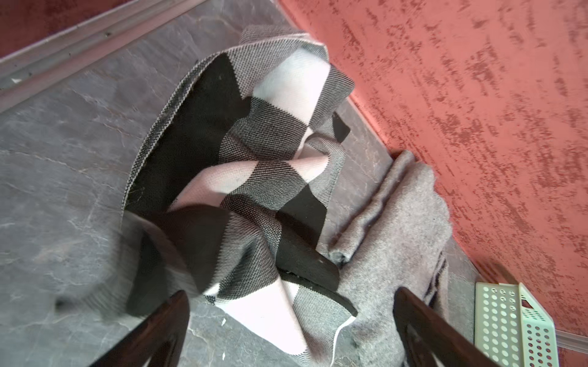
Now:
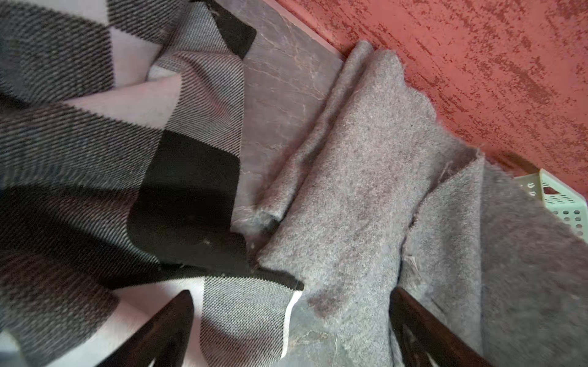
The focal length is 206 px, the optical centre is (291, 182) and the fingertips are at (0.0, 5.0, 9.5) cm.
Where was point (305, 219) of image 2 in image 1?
[367, 267]
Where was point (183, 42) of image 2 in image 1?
[317, 130]
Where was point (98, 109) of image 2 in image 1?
[297, 169]
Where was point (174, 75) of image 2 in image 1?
[321, 153]
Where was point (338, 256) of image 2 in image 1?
[381, 300]
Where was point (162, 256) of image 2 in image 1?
[282, 262]
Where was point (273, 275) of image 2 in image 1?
[340, 299]
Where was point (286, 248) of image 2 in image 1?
[352, 283]
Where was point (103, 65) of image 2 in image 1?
[298, 143]
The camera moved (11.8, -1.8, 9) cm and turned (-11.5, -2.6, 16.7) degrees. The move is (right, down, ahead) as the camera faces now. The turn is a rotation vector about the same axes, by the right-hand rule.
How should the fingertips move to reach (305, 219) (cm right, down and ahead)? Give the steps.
Same point in image 1: (367, 267)
Lens distortion: small
Corrected for the turn = (367, 267) rotated by (11.5, 2.6, -16.7) degrees = (389, 198)
Disparity in x = 389 - 305 = 84 px
Pixels from centre = 389 - 291 = 98 px
Depth = (focal length * move right - pixels from centre * move ahead) / disparity = (206 * 11.8 - 98 * 9) / 84 = (2430.8 - 882) / 84 = 1548.8 / 84 = 18.4 cm
Right of the camera = (x - centre x) * depth / focal length = (305 - 291) * 18.4 / 206 = 1.3 cm
Down from the camera = (y - centre y) * depth / focal length = (219 - 182) * 18.4 / 206 = 3.3 cm
From the fingertips = (right, down, depth) - fingertips = (1.3, 3.3, 18.4) - (0.0, 5.0, 9.5) = (1.3, -1.7, 8.9) cm
Is that point where the fingertips would close? no
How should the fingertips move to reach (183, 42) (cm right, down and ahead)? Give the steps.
Same point in image 1: (317, 130)
Lens distortion: small
Corrected for the turn = (317, 130) rotated by (11.5, 2.6, -16.7) degrees = (305, 76)
Disparity in x = 305 - 183 = 122 px
Pixels from centre = 305 - 291 = 14 px
Depth = (focal length * move right - pixels from centre * move ahead) / disparity = (206 * 11.8 - 14 * 9) / 122 = (2430.8 - 126) / 122 = 2304.8 / 122 = 18.9 cm
Right of the camera: about -10.0 cm
Down from the camera: about -12.0 cm
From the fingertips = (right, down, depth) - fingertips = (-10.0, -12.0, 18.9) - (0.0, 5.0, 9.5) = (-10.0, -17.0, 9.4) cm
Is that point where the fingertips would close? no
